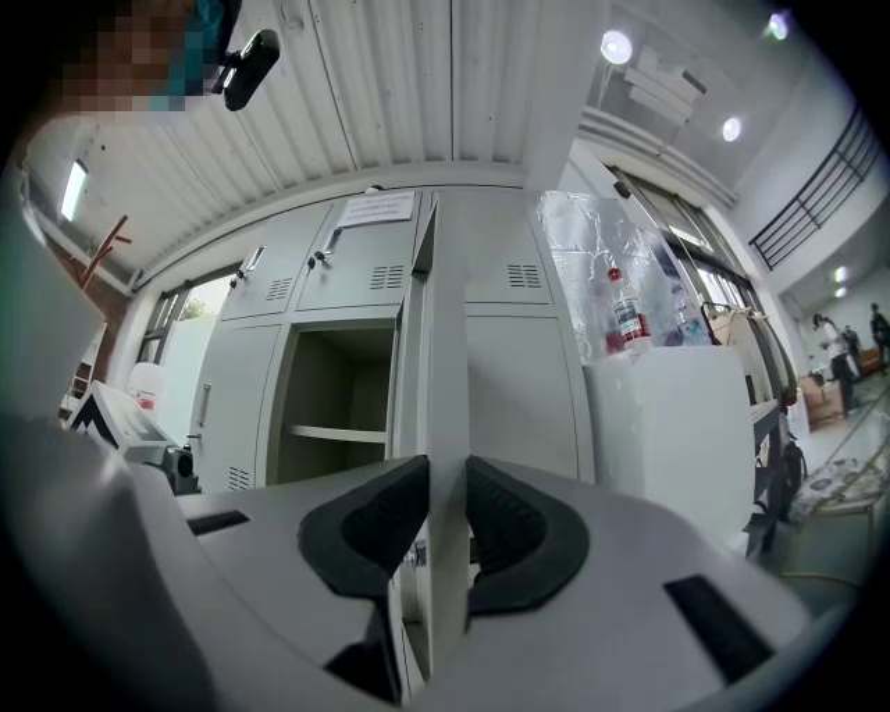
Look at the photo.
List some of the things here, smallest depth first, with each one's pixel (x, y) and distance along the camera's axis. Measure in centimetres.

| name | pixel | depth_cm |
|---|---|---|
| white cabinet | [522, 410] | 32.2 |
| clear plastic bottle | [634, 333] | 35.2 |
| white cabinet | [504, 260] | 42.9 |
| white cabinet | [365, 264] | 43.6 |
| white cabinet | [271, 271] | 45.2 |
| white paper sign | [378, 206] | 51.7 |

